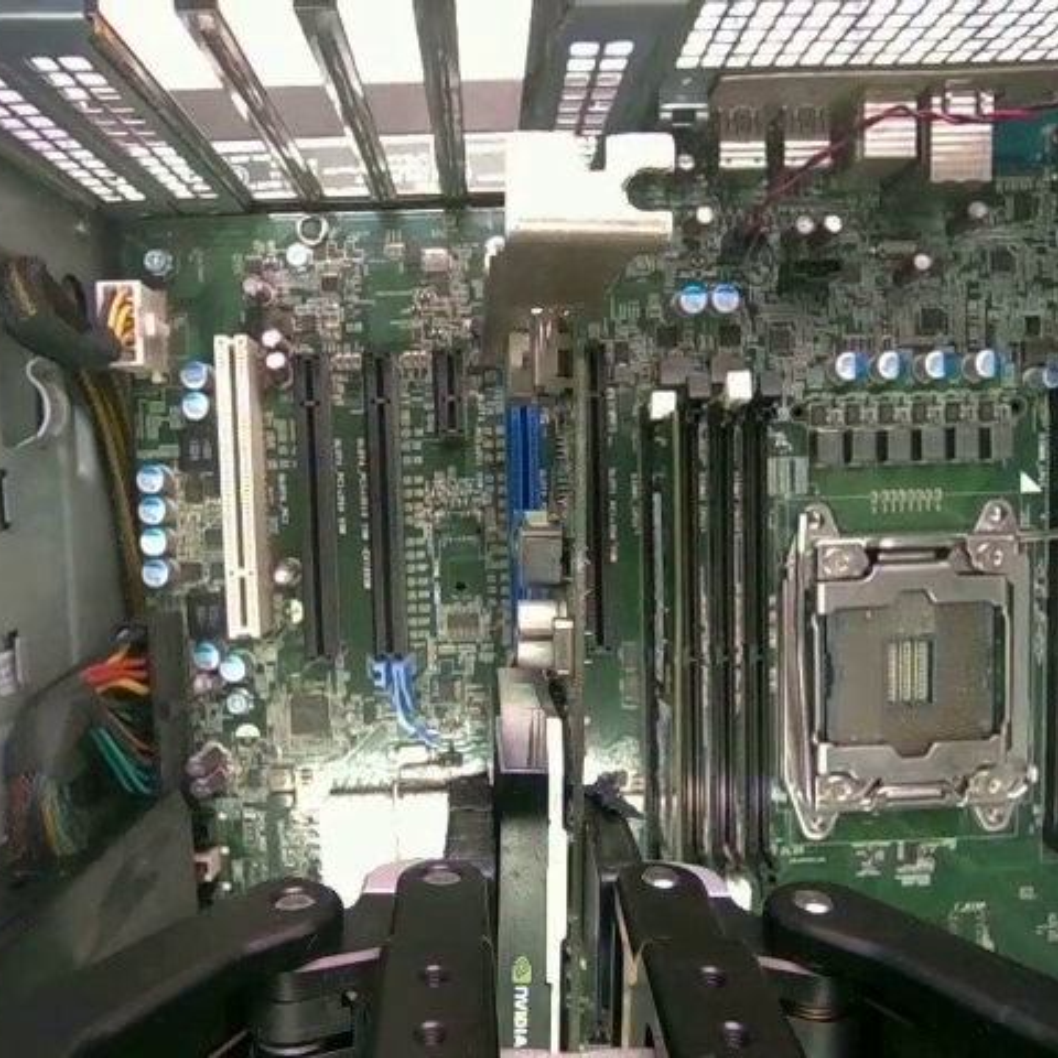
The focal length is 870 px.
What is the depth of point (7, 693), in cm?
20.1
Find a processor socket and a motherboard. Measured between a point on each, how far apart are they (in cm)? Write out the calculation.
Processor socket: pixel (904, 629), depth: about 26.1 cm
Motherboard: pixel (856, 677), depth: about 26.2 cm
Gap in the image plane: about 2.1 cm
Depth gap = 26.2 - 26.1 = 0.1 cm
Distance = sqrt(gap in the image plane^2 + depth gap^2) = sqrt(2.1^2 + 0.1^2) = 2.1 cm
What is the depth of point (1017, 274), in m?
0.26
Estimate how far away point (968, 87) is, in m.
0.22
